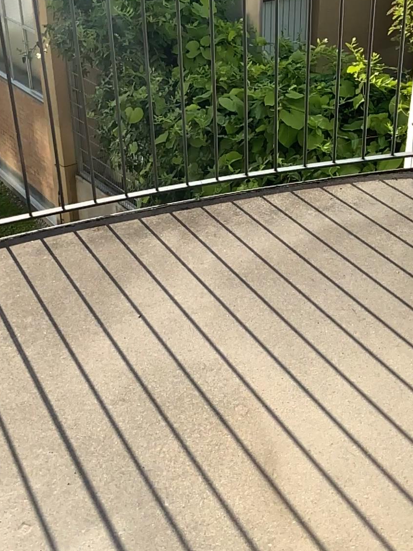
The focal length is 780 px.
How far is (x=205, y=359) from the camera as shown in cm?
226

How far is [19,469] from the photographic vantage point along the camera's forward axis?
1909mm

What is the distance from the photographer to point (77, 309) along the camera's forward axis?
249 cm

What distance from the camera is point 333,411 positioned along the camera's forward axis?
2086 millimetres

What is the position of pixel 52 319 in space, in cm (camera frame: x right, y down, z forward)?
(-48, 14, 243)

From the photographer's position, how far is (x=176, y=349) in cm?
231

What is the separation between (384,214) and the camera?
9.74 ft

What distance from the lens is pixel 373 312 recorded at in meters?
2.45

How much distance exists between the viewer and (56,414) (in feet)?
6.79

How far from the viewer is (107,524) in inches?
69.8

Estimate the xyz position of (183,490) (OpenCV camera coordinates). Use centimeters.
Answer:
(-5, 50, 186)

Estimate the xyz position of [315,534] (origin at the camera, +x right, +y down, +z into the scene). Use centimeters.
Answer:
(23, 56, 175)

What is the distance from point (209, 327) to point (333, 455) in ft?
1.96
